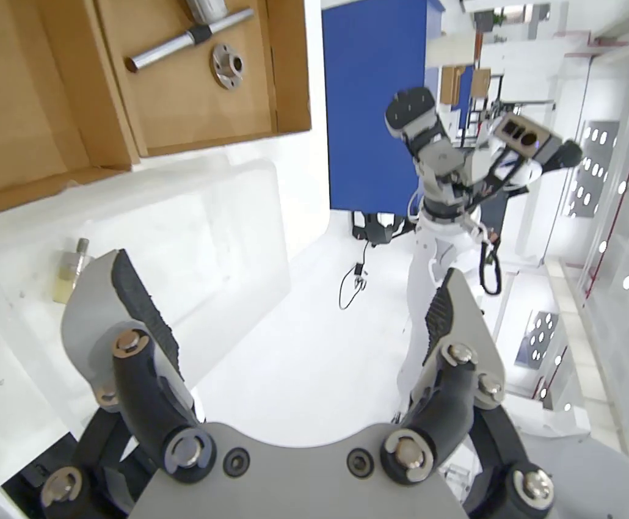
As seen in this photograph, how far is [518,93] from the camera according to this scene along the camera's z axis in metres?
5.80

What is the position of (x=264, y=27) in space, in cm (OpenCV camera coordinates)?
(-7.8, -36.3, 44.2)

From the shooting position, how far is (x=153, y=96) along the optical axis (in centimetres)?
29.8

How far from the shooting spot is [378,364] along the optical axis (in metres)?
4.14

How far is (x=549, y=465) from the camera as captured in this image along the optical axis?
1.179 feet

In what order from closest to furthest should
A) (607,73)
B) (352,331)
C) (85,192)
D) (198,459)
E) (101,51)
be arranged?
(198,459) < (101,51) < (85,192) < (352,331) < (607,73)

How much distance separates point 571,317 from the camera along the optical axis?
5.81 meters

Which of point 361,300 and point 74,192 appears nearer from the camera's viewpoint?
point 74,192

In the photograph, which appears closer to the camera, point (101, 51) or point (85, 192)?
point (101, 51)

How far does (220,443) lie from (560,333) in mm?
7749

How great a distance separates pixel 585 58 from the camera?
204.59 inches

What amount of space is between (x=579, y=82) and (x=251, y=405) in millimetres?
7785

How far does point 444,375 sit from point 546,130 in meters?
0.36

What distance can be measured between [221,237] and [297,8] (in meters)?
0.37

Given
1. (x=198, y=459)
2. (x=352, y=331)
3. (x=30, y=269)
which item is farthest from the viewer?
(x=352, y=331)

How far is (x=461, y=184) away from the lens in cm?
33.0

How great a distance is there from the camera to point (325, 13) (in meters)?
0.81

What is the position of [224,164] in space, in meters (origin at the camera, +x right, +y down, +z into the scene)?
(-0.129, -0.136, 0.412)

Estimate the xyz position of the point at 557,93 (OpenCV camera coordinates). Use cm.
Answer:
(473.3, -322.0, 557.1)

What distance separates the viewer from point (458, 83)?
6.964 feet

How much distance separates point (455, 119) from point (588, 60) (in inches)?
223.99

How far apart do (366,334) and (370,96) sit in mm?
3094

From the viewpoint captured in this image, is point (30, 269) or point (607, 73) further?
point (607, 73)
